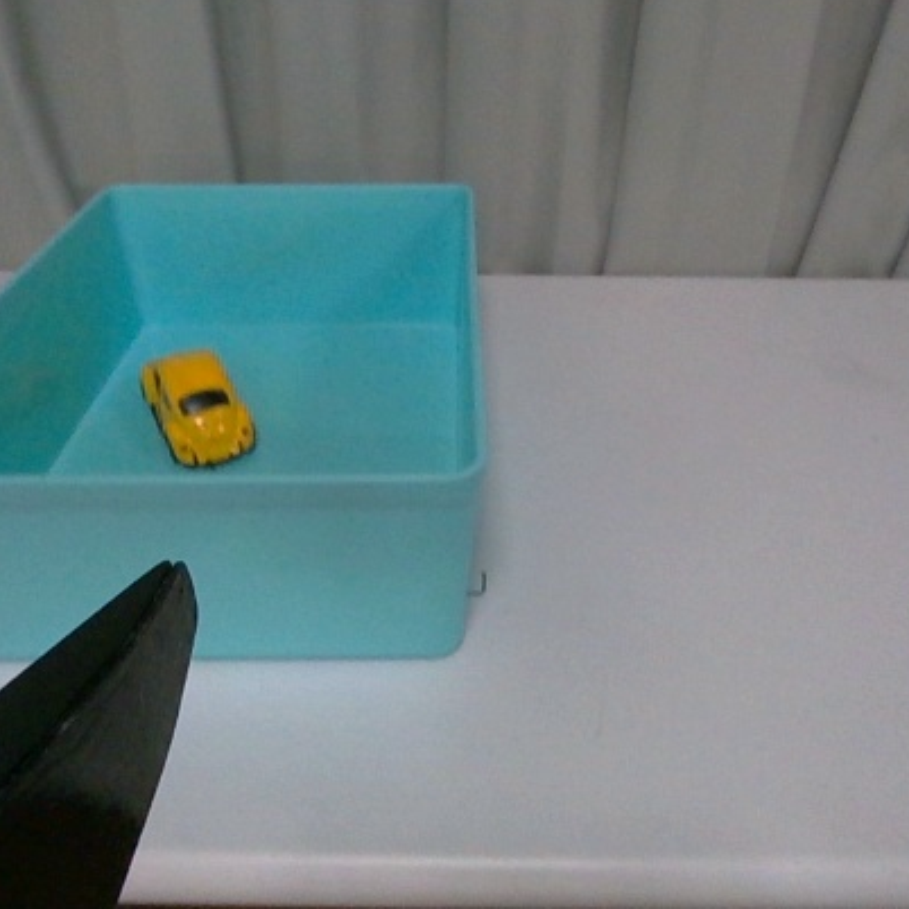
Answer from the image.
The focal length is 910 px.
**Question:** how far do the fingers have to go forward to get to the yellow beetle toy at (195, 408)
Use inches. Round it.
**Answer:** 13 inches

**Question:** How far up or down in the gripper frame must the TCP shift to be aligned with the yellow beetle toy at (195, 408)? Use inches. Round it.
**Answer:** down 7 inches

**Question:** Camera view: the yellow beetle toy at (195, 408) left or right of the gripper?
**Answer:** left

